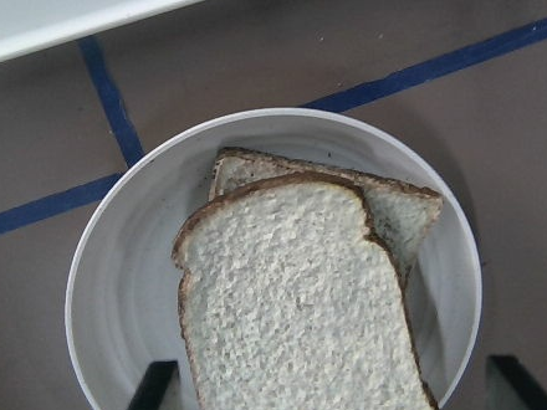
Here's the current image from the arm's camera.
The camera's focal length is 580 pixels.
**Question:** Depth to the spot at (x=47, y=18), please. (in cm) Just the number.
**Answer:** 25.7

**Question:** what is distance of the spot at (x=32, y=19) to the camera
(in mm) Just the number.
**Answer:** 257

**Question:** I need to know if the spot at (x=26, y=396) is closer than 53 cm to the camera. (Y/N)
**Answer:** Y.

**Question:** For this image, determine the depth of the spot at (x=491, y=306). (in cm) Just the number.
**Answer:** 31.9

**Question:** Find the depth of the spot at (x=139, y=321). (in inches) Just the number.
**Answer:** 11.7

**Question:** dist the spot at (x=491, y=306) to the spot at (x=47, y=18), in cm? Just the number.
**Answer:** 26.9

